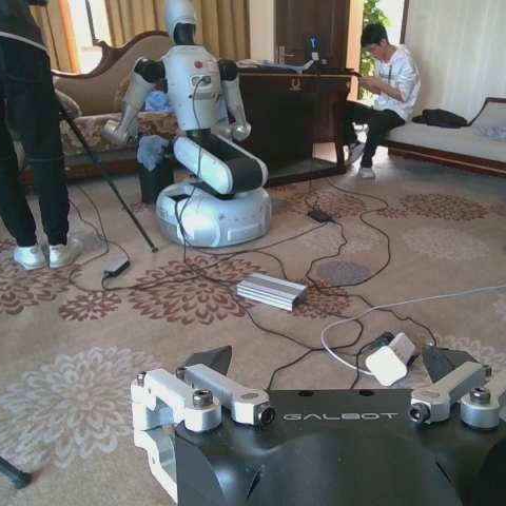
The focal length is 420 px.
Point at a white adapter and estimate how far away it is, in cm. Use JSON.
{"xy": [389, 361], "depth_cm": 120.4}
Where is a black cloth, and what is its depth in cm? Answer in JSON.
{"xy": [10, 81], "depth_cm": 144.1}
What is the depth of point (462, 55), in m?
3.64
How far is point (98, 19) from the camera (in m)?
3.76
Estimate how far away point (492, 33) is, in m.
3.41
